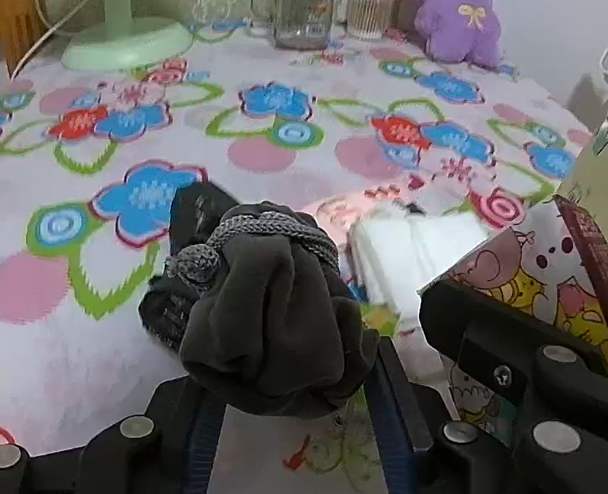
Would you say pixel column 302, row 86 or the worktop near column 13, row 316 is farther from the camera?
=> pixel column 302, row 86
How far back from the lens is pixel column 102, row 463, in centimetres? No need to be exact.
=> 7 centimetres
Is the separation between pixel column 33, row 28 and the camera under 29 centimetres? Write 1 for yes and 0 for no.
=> 0
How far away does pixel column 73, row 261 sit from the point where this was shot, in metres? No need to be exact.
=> 0.24 metres
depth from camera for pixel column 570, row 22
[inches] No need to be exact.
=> 27 inches
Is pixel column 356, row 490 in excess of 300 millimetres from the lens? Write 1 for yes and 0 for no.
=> 0
